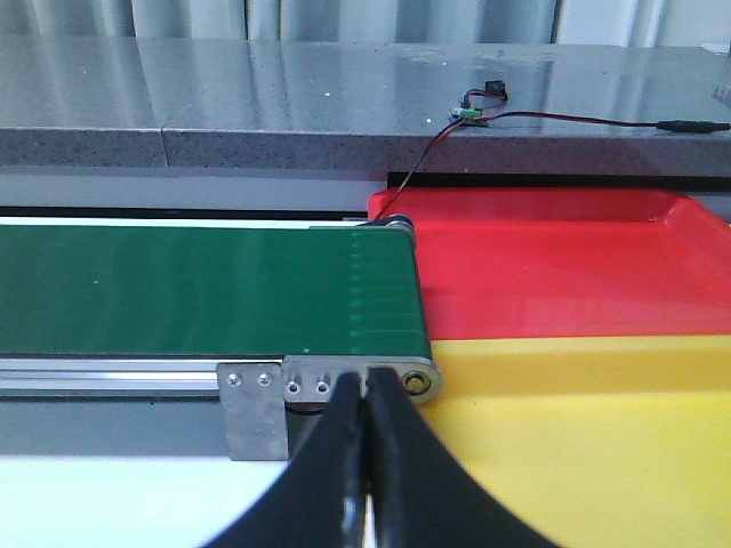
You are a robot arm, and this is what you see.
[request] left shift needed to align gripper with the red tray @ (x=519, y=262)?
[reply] No
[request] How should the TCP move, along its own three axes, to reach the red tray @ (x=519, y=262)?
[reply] 139 mm to the right, 113 mm down, 390 mm forward
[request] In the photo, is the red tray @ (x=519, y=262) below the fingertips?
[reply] No
